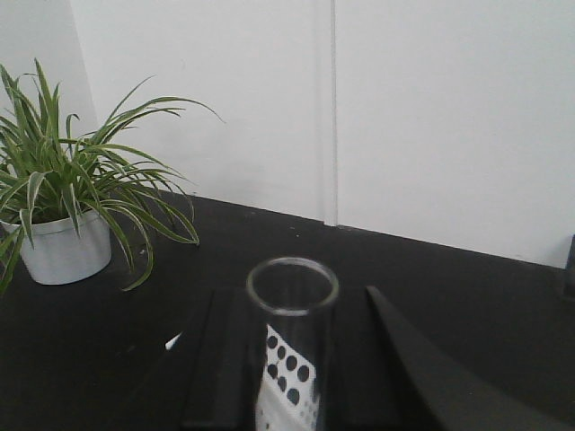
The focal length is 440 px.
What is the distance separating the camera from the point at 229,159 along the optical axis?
106.4 cm

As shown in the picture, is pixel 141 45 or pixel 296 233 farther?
pixel 141 45

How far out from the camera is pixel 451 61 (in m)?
0.73

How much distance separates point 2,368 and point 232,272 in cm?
36.3

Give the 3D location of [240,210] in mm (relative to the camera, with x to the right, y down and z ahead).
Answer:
(-114, 21, 1065)

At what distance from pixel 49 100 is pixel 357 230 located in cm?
62.8

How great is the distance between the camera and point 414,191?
0.85 m

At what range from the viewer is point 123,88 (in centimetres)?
116.5

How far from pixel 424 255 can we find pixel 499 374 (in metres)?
0.30

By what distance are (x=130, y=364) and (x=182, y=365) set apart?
58.4 centimetres

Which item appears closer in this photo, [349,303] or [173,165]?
[349,303]

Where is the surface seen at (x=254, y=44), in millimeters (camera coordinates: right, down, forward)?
(-68, -323, 912)

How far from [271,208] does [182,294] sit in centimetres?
36.0

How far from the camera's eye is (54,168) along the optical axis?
0.74 m

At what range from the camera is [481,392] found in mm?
72

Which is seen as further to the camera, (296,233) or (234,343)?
(296,233)

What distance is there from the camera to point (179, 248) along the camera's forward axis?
2.969 feet

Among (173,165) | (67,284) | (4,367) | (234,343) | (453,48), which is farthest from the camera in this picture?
(173,165)

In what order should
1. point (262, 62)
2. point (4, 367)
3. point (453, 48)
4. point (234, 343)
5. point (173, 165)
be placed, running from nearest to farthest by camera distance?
point (234, 343) < point (4, 367) < point (453, 48) < point (262, 62) < point (173, 165)

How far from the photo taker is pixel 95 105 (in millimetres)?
1249

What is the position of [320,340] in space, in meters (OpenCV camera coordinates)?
(0.007, 0.029, 0.093)

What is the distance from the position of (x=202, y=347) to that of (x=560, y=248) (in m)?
0.81

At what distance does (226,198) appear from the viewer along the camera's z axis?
1117mm
